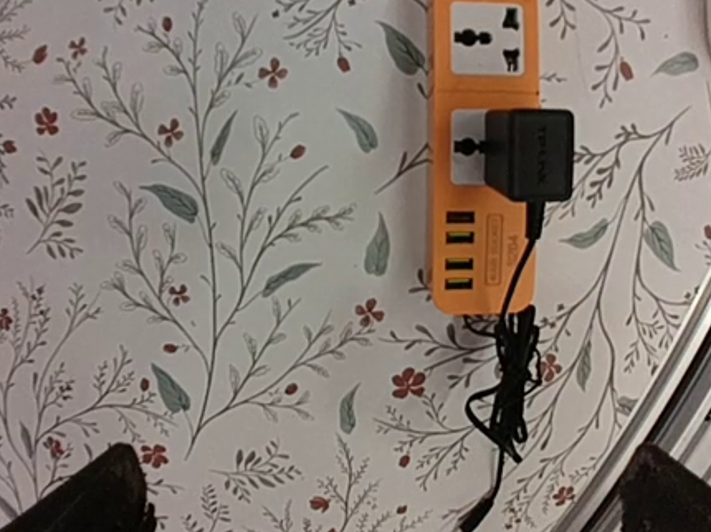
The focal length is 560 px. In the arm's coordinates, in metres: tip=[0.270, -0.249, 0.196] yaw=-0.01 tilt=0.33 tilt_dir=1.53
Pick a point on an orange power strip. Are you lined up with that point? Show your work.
Orange power strip: at (483, 14)
Spot straight below the gripper: (380, 258)
Offset right in the image: about 0.046 m
Offset up in the image: about 0.118 m
Image right, in the arm's axes = (cos(yaw), sin(yaw)) = (cos(-0.01), sin(-0.01)) = (1.000, -0.010)
Image up, in the arm's axes = (-sin(yaw), cos(yaw)) = (0.010, 1.000)
Move = offset right * image right + offset up * image up = 0.046 * (1.000, -0.010) + 0.118 * (0.010, 1.000) = (0.047, 0.118) m
New position = tip + move = (0.270, -0.249) + (0.047, 0.118) = (0.317, -0.131) m
Length of the move = sqrt(0.047^2 + 0.118^2) = 0.127 m
Lined up (within 0.02 m)? 0.127 >= 0.02, so no
